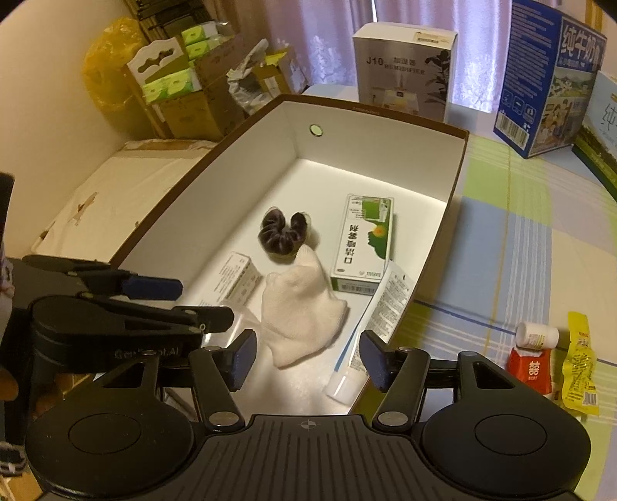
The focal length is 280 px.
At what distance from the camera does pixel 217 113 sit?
94.3 centimetres

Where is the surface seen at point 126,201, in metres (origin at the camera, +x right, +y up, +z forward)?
(-0.705, 0.255, 0.935)

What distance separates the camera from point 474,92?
1.013m

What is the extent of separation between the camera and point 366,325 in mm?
242

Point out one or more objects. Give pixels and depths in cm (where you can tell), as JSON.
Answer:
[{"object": "small white bottle", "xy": [538, 334], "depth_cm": 21.3}, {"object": "table", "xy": [513, 247], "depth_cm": 29.0}, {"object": "red packet", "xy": [530, 368], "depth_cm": 19.8}, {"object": "yellow wrapper", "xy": [580, 366]}]

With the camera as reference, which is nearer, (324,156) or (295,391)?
(295,391)

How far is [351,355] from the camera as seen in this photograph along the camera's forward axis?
0.232 meters

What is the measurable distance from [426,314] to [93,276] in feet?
0.971

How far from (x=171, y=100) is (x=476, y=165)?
1.047 m

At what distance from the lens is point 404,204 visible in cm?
34.7

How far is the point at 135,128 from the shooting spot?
3.801ft

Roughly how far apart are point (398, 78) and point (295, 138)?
173 millimetres

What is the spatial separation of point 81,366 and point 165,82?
108.0 centimetres

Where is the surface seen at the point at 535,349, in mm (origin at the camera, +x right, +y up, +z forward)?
(240, -88, 225)

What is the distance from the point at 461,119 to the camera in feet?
1.430

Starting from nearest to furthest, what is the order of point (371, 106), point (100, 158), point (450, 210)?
point (371, 106) < point (450, 210) < point (100, 158)

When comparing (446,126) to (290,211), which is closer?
(446,126)

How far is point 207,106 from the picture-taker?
89.0cm
